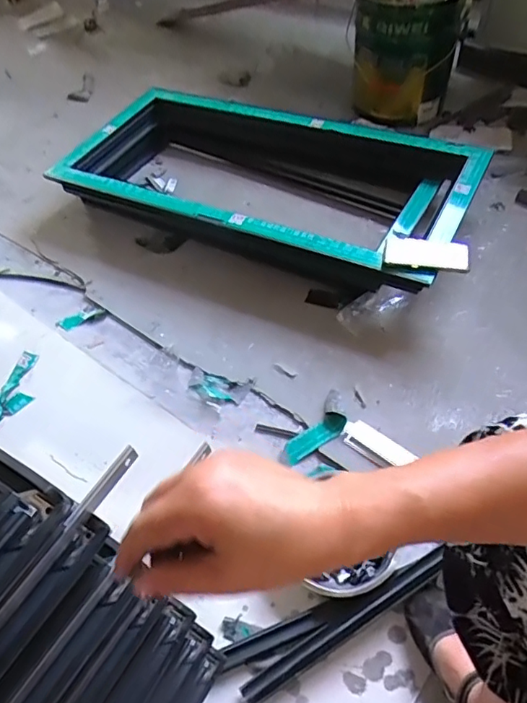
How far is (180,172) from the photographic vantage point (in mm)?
1532

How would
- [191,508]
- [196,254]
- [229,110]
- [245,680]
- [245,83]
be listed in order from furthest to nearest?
1. [245,83]
2. [229,110]
3. [196,254]
4. [245,680]
5. [191,508]

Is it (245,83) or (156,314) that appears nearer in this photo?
(156,314)

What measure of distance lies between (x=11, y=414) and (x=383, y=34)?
1.27m

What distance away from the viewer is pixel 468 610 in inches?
19.02

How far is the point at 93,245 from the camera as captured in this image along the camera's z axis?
1336 mm

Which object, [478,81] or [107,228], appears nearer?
[107,228]

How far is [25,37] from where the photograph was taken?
2.33 meters

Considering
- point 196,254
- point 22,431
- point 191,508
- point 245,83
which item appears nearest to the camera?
point 191,508

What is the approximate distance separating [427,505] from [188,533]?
0.432 feet

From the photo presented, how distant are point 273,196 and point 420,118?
0.50m

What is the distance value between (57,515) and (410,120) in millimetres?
1553

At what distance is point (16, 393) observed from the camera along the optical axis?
3.492 feet

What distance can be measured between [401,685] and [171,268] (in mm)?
985

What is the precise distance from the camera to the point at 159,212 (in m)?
1.24

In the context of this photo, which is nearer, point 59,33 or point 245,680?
point 245,680

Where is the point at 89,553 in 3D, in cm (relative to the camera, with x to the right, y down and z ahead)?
(-13.0, 15.1, 38.9)

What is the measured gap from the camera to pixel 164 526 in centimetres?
27.7

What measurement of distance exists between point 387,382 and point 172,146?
1038 mm

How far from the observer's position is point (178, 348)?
3.627 feet

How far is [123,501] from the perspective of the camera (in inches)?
36.22

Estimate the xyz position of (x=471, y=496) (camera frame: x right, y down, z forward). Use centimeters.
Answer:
(11.7, 8.2, 29.5)

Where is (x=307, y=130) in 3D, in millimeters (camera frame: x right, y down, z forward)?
(113, -574, 1354)
